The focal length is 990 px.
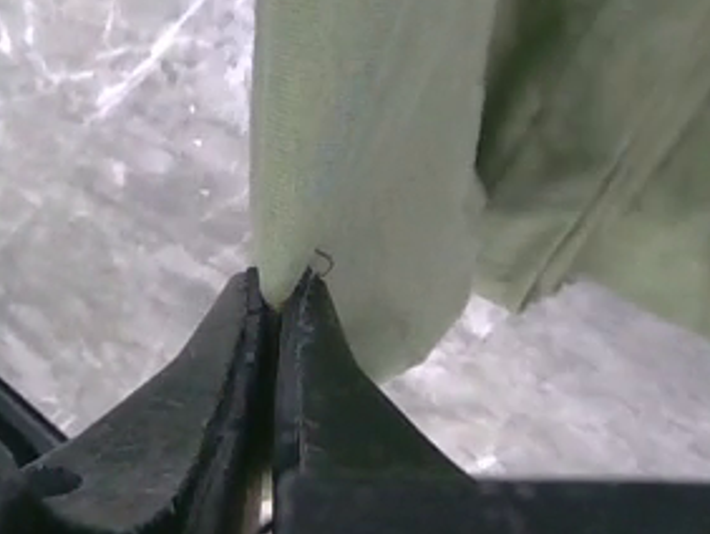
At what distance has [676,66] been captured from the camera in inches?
9.66

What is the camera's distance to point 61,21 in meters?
0.32

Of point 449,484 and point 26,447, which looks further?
point 26,447

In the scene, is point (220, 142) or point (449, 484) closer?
point (449, 484)

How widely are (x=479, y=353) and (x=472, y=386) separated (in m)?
0.01

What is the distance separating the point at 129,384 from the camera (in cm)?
35.1

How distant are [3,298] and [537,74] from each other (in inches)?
8.63

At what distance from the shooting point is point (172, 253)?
32.8 cm

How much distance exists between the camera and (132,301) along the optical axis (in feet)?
1.12

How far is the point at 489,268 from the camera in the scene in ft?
0.90

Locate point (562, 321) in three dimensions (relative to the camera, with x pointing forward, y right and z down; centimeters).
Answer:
(27.5, 5.6, 1.4)

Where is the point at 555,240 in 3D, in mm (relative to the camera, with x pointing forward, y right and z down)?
(266, 53, -7)

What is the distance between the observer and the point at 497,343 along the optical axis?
28.6 centimetres

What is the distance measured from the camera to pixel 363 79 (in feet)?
0.42

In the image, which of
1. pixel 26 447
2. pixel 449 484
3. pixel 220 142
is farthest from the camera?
pixel 26 447

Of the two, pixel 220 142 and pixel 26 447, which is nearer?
pixel 220 142

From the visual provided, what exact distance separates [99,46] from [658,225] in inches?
7.27

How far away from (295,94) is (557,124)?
0.15m

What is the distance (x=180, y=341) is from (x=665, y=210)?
0.17 m

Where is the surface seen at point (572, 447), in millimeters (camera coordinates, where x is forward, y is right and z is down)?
(284, 60, 50)

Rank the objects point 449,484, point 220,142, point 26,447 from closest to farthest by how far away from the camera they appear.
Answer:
1. point 449,484
2. point 220,142
3. point 26,447

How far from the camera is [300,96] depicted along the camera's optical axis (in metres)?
0.13

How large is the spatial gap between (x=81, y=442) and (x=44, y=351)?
29.3 centimetres
